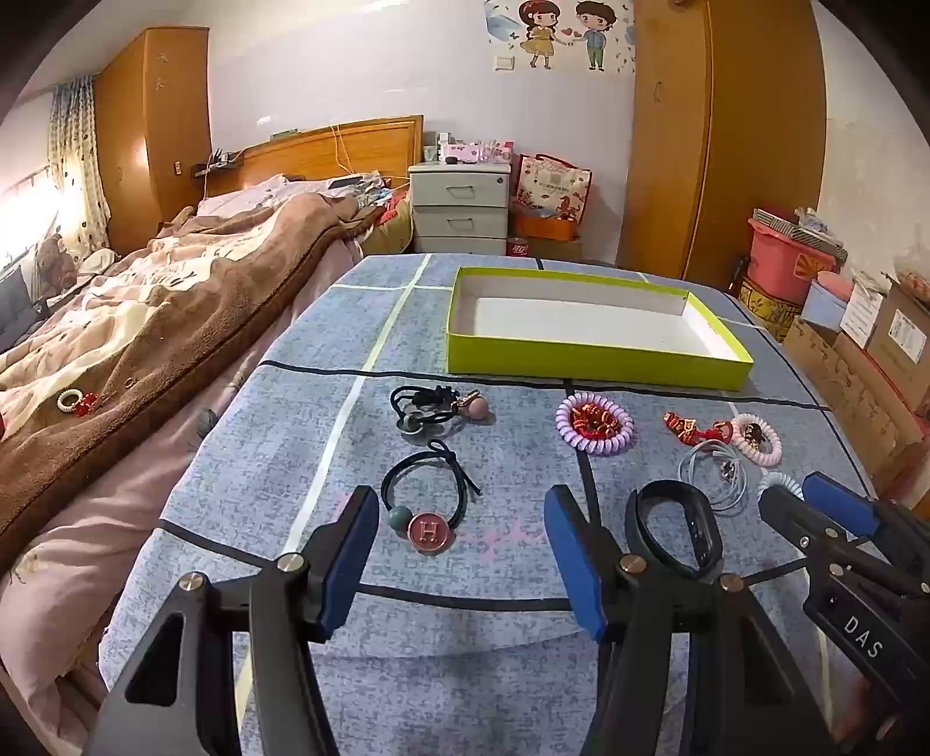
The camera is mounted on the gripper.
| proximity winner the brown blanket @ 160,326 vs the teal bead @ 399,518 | teal bead |
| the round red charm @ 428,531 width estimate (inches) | 0.8 |
